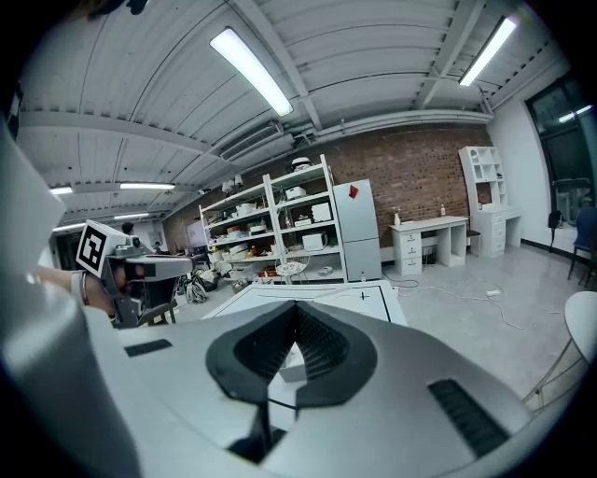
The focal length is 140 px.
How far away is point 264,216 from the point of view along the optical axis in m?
3.046

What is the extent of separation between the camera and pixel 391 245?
91.63 inches

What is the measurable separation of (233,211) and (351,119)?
3192 mm

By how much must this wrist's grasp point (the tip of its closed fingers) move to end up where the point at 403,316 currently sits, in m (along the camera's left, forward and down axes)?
(-0.330, 0.232, 0.200)

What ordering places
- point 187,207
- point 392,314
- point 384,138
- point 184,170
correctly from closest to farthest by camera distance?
1. point 392,314
2. point 384,138
3. point 184,170
4. point 187,207

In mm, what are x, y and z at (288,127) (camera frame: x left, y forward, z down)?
(176, 2172, -1909)

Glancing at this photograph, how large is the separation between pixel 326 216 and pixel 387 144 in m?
1.816

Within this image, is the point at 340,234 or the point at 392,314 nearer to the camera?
the point at 392,314

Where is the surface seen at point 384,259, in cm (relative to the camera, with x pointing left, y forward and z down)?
(-162.7, 239.7, 47.5)

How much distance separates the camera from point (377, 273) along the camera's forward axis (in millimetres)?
1931

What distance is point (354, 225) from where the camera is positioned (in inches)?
76.70

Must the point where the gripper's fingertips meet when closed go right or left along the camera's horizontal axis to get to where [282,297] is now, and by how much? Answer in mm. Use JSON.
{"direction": "left", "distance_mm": 74}

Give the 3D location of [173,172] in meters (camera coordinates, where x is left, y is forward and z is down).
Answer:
(2.922, 2.503, -1.448)

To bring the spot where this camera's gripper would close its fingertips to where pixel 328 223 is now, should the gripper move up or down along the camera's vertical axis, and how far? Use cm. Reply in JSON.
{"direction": "up", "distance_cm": 20.4}

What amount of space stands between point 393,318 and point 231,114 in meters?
2.709

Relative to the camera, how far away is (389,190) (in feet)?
7.240

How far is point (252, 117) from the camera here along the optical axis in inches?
70.29

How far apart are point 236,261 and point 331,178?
8.027 feet

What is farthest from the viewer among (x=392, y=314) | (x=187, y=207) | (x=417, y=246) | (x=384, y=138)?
(x=187, y=207)

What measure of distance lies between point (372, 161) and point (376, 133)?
1.868 feet

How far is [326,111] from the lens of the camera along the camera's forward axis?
195.0cm

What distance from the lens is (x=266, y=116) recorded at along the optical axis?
1.706 metres

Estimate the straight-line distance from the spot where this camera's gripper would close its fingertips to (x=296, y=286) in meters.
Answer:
0.693

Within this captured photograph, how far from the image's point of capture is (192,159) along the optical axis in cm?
235.2

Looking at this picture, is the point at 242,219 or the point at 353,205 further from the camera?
the point at 242,219

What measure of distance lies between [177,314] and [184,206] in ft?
12.869
